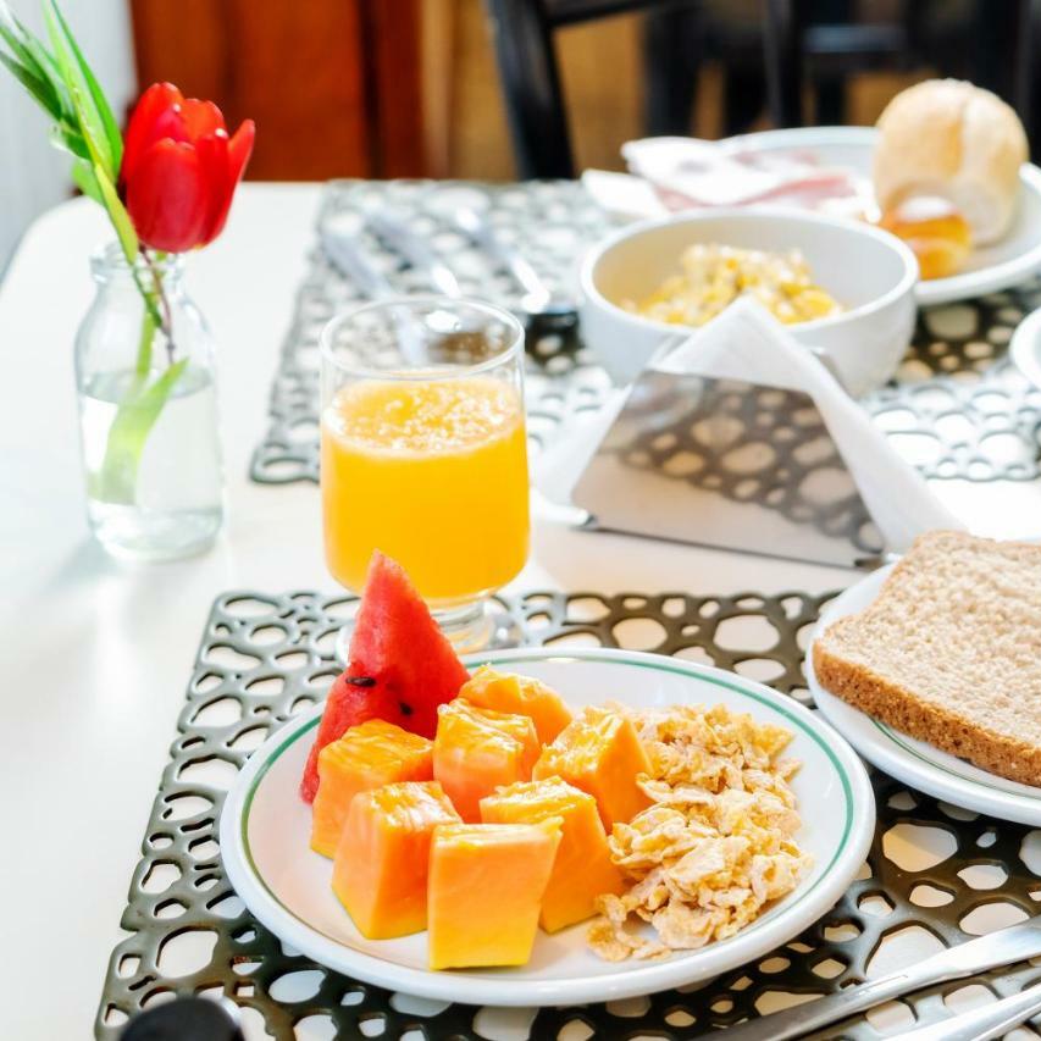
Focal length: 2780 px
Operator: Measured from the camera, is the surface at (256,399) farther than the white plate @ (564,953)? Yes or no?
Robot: yes
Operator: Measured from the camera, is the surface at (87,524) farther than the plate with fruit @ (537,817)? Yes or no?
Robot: yes
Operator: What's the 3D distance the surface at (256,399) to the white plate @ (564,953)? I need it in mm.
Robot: approximately 440 mm
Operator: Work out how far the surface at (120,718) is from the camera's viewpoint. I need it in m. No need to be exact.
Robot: approximately 0.93 m
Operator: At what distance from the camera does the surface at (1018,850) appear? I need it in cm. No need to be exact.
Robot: approximately 86 cm
